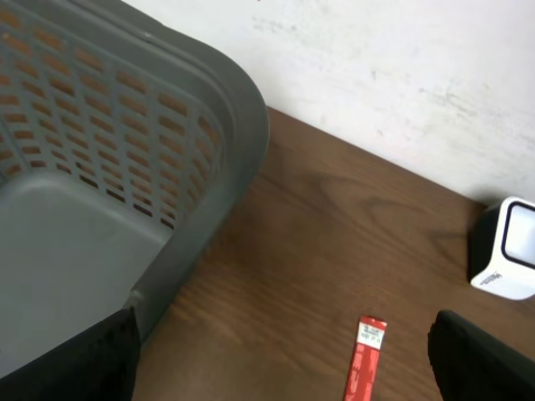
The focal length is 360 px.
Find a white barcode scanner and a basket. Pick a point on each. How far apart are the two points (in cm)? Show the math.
White barcode scanner: pixel (512, 235), depth ≈ 48.6 cm
Basket: pixel (96, 118), depth ≈ 32.1 cm
Gap across the image ≈ 49.1 cm
Depth gap = 48.6 − 32.1 = 16.5 cm
Distance = √(gap across the image² + depth gap²) = √(49.1² + 16.5²) = 51.8 cm
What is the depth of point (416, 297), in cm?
49.2
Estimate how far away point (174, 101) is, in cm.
26.7
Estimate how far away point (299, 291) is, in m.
0.460
